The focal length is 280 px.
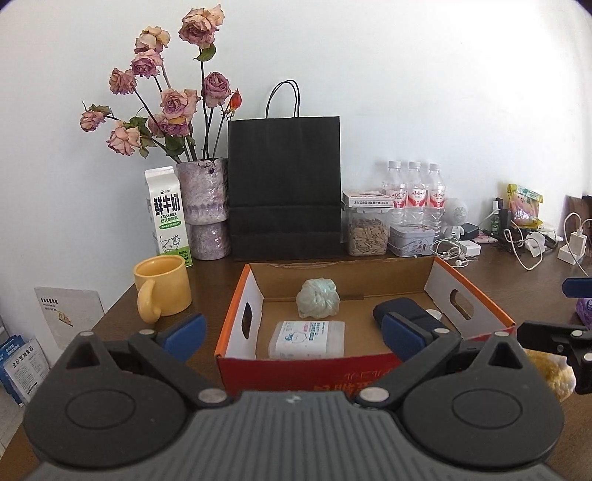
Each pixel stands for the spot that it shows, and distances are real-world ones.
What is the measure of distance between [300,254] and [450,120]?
59.0 cm

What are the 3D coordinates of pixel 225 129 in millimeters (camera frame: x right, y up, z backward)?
(-172, 296, -636)

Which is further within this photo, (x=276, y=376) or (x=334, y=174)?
(x=334, y=174)

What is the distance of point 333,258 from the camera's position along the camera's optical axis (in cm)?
64.7

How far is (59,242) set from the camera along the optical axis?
2.401ft

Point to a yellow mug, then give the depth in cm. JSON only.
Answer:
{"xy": [163, 291], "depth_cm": 39.9}

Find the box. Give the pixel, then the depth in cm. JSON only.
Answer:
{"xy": [470, 307], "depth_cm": 33.2}

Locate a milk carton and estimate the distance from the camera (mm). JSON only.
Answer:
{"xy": [168, 217], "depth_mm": 558}

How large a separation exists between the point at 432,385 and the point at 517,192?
97.7 cm

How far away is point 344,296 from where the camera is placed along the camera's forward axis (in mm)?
458

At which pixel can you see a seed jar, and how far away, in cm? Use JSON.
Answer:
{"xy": [368, 229], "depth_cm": 62.7}

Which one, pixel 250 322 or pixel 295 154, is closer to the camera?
pixel 250 322

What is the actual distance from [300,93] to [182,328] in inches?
26.74

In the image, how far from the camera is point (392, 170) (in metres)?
0.68

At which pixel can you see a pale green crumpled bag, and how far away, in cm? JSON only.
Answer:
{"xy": [318, 298], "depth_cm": 39.0}

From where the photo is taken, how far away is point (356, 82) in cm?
62.5

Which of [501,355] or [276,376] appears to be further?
[276,376]

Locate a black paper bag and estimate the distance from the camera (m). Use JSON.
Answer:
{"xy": [285, 189], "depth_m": 0.606}

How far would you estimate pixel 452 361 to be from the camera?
81 millimetres

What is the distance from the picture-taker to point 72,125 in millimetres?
611

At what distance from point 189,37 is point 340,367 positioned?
51.9 cm

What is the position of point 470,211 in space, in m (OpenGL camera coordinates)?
(0.558, 0.114, -0.743)

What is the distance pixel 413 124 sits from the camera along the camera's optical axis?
2.168 feet
